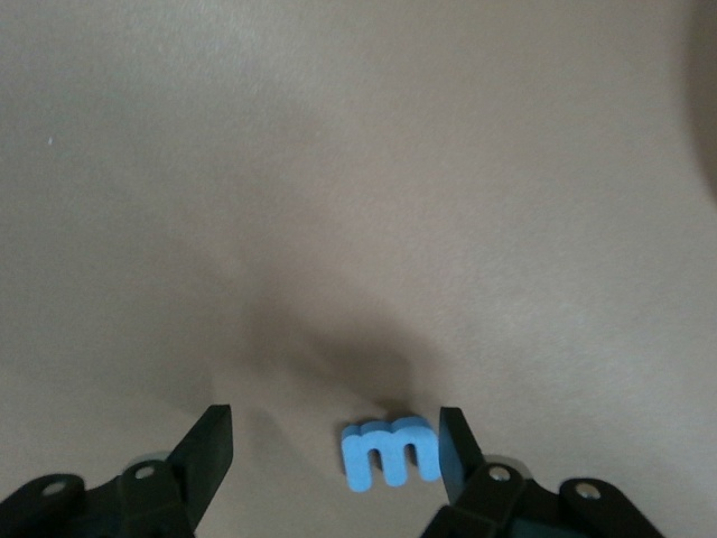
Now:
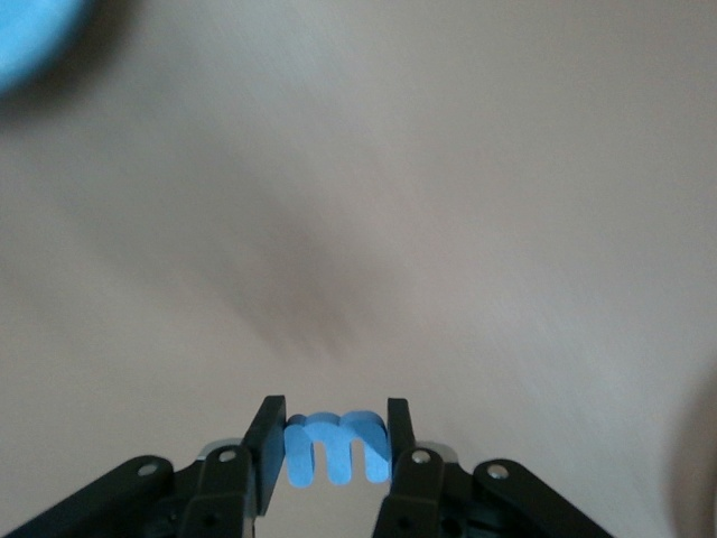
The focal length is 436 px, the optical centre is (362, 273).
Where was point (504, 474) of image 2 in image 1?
on the gripper
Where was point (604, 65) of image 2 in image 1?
out of view
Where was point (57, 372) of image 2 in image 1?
out of view
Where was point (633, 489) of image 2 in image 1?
[635, 109]
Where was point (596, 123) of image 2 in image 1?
out of view
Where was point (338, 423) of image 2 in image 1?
moved
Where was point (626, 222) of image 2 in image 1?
out of view
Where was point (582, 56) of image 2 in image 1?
out of view
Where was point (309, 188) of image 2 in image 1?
out of view
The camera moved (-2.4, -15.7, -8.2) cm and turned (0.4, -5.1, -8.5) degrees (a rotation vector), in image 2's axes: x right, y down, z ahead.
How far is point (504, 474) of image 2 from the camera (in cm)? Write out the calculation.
Match in image 1: it moves with the camera, so can't triangulate
Estimated depth ≈ 10.7 cm
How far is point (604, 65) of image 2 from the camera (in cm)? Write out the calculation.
Match in image 1: out of view, so can't triangulate
Estimated depth ≈ 20.5 cm
